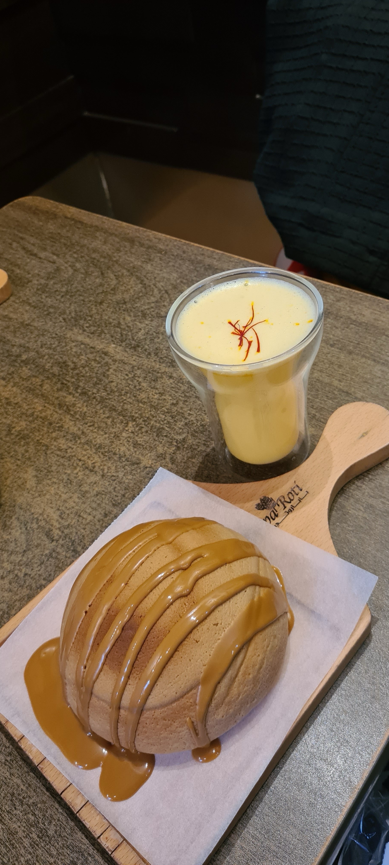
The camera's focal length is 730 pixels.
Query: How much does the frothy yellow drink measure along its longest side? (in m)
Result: 0.095
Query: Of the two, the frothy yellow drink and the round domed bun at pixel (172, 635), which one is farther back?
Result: frothy yellow drink
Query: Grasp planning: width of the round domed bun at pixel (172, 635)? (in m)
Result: 0.102
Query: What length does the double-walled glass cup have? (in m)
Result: 0.111
